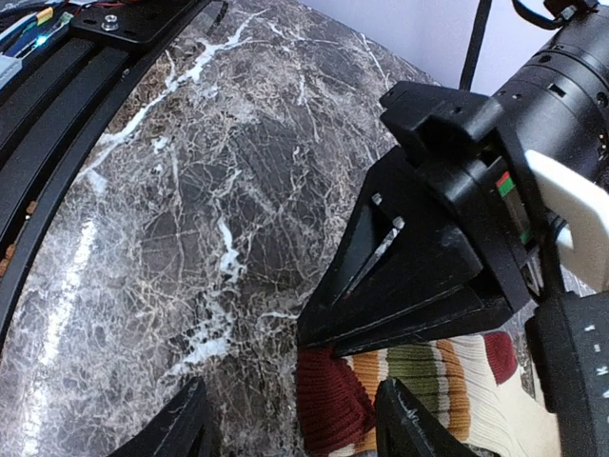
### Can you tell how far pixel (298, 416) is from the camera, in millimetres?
125 millimetres

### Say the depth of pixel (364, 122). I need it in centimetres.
26.4 centimetres

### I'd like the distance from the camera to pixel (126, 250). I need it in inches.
5.0 inches

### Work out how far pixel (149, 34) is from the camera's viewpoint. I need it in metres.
0.188 metres

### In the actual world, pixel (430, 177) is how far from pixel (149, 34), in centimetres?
21.5 centimetres

